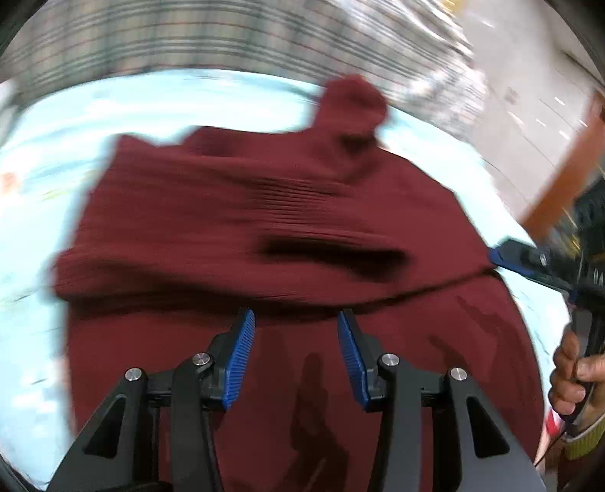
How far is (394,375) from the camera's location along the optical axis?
6.5cm

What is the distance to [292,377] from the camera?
12.2 cm

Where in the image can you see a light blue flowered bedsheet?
[43,179]

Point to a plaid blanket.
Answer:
[185, 37]

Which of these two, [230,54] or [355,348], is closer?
[355,348]

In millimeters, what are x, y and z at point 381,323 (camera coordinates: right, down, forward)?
(60, 58, 166)

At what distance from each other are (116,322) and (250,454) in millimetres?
109

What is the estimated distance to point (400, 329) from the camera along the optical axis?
167 mm

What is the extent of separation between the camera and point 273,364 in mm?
124

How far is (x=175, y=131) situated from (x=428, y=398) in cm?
29.2

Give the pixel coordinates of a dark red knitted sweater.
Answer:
[262, 210]

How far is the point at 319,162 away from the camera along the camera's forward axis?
0.216 m

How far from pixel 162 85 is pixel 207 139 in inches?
6.80

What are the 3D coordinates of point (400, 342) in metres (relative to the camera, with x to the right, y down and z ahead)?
(0.075, 0.072, 0.160)

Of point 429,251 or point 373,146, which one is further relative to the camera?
point 373,146

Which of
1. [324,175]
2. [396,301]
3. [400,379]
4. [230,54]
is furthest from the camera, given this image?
[230,54]

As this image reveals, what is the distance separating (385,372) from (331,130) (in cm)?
24.2

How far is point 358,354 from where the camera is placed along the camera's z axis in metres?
0.079

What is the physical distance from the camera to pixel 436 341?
167 millimetres

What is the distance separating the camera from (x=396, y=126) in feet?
1.383
